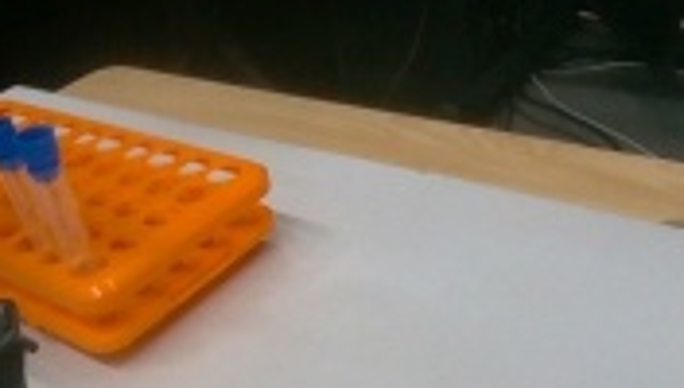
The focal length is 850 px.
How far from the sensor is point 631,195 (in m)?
0.489

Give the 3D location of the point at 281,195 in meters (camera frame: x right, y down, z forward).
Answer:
(-0.036, 0.002, 0.503)

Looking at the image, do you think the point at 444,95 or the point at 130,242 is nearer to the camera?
the point at 130,242

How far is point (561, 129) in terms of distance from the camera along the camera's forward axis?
1.838 m

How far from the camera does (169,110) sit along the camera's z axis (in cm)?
68.4

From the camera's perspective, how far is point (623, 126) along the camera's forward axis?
5.952 feet

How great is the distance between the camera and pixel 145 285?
0.383 meters

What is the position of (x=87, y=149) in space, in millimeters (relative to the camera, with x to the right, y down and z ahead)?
(-145, -25, 489)

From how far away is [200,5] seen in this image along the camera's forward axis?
1.730 meters

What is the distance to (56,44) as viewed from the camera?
60.33 inches

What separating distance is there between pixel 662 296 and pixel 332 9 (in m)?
1.370

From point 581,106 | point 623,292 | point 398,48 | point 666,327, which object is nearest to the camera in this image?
point 666,327

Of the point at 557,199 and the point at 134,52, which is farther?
the point at 134,52

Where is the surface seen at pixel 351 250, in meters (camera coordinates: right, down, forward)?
(0.005, 0.030, 0.443)

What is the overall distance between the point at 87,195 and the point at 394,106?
134.6cm

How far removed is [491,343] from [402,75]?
1384mm

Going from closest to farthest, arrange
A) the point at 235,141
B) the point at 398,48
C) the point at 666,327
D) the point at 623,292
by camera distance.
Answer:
the point at 666,327, the point at 623,292, the point at 235,141, the point at 398,48

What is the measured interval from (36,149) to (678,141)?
1.610 meters

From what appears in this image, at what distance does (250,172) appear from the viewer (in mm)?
433

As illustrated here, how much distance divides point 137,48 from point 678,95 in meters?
1.170

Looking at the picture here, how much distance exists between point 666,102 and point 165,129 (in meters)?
1.530

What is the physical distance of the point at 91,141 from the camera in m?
0.495
